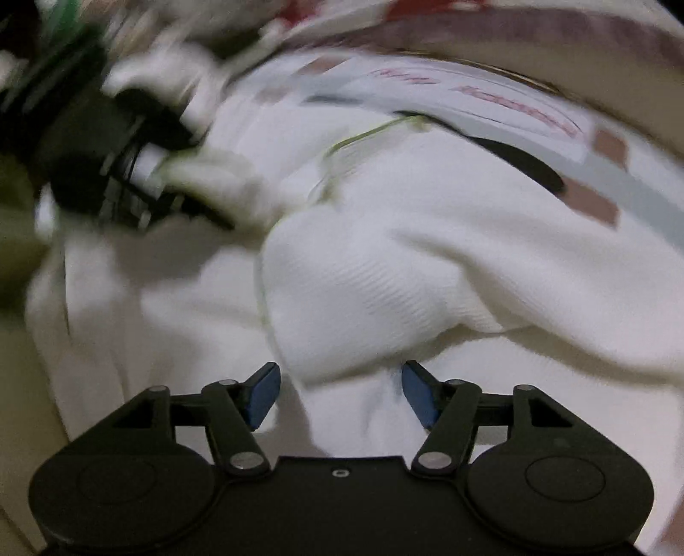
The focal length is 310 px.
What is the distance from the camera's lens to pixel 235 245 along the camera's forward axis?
0.847 feet

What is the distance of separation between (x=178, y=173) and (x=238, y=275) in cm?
9.5

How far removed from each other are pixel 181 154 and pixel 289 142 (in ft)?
0.405

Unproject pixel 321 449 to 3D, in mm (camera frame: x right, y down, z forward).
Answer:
(-10, 85, 157)

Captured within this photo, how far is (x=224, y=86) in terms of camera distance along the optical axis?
0.494 m

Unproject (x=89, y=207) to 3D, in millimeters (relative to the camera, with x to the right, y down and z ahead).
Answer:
(-196, -66, 185)

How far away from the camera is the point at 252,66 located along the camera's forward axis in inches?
20.19

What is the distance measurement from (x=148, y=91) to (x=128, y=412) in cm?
24.9

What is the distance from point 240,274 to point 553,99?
1.211 feet

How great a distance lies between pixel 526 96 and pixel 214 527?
400 mm

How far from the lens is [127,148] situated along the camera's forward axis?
0.643ft

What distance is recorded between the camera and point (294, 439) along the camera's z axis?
16.3 centimetres

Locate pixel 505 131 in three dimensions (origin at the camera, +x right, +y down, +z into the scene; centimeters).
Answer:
(16.0, -15.5, 24.8)

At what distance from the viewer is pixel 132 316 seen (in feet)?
0.836

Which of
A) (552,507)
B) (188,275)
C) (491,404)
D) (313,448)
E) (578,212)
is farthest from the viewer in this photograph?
(188,275)

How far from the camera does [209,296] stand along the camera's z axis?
240 mm

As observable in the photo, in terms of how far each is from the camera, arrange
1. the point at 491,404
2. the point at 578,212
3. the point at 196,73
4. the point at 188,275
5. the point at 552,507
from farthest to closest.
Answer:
the point at 196,73 → the point at 188,275 → the point at 578,212 → the point at 491,404 → the point at 552,507

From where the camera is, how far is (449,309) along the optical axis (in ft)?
0.542

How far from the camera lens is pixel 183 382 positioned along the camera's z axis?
0.688 feet

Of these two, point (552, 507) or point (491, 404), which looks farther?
point (491, 404)

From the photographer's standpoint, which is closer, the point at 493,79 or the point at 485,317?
the point at 485,317

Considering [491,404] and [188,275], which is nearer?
[491,404]

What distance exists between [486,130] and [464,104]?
2.01 inches
